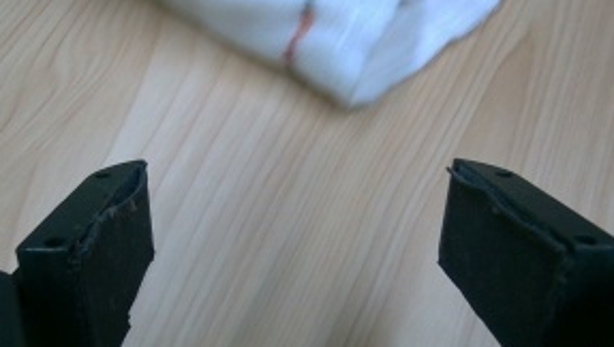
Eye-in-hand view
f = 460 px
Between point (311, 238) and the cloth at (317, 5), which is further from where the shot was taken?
Of the cloth at (317, 5) and point (311, 238), the one with the larger depth is the cloth at (317, 5).

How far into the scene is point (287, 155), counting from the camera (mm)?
In this image, the depth of point (287, 155) is roughly 158 millimeters.

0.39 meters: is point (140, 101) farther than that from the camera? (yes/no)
no

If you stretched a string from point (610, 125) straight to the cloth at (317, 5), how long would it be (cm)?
Taking depth into account, point (610, 125) and the cloth at (317, 5) are 11 centimeters apart.

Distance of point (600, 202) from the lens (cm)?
Point (600, 202) sits 16 centimeters from the camera.

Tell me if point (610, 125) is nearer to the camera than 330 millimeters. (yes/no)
yes

